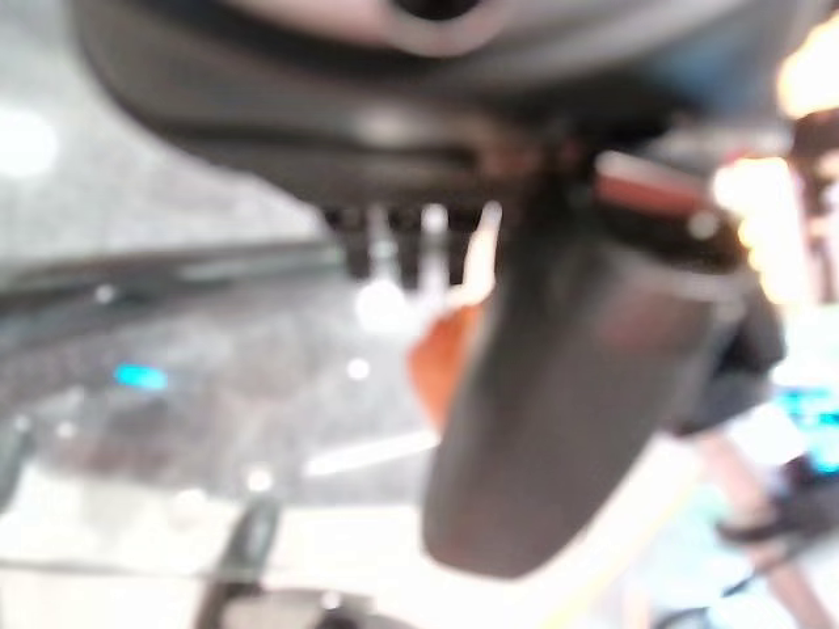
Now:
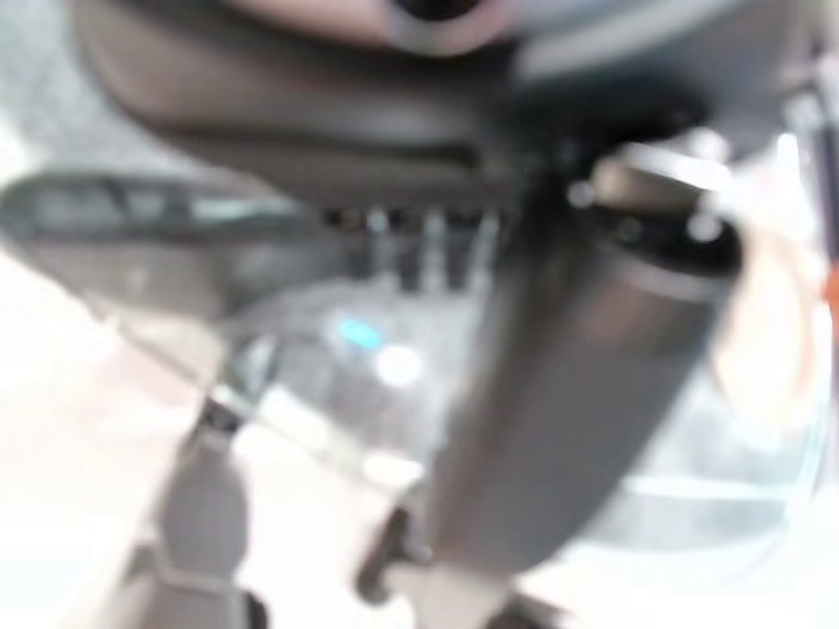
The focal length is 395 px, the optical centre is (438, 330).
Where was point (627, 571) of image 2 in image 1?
hidden
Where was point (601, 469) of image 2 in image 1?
on the gripper
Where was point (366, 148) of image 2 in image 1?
on the gripper
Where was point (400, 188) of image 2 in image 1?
on the gripper
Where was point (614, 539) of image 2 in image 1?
hidden
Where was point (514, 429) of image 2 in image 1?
on the gripper
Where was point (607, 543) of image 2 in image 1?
hidden
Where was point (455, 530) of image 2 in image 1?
on the gripper
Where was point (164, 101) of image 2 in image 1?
on the gripper
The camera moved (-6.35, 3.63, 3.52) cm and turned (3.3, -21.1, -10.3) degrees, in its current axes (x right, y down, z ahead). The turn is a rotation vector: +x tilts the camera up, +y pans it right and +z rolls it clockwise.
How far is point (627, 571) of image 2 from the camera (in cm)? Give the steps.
Match in image 1: hidden, so can't triangulate
Estimated depth ≈ 71.7 cm
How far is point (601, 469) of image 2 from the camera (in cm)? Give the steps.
Match in image 1: it moves with the camera, so can't triangulate
Estimated depth ≈ 5.4 cm
